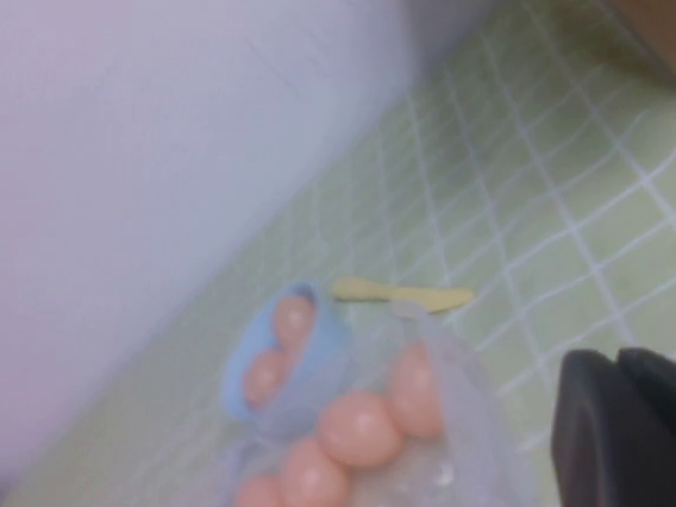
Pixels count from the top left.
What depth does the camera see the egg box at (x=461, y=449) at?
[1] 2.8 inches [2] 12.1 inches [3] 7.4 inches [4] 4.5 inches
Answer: [2] 12.1 inches
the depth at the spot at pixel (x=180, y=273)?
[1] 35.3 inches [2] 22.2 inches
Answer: [1] 35.3 inches
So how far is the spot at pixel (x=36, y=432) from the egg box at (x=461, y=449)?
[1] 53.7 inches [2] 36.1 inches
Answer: [2] 36.1 inches
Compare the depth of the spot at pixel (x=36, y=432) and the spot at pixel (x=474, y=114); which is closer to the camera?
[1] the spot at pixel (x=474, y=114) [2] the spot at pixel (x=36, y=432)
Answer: [1] the spot at pixel (x=474, y=114)
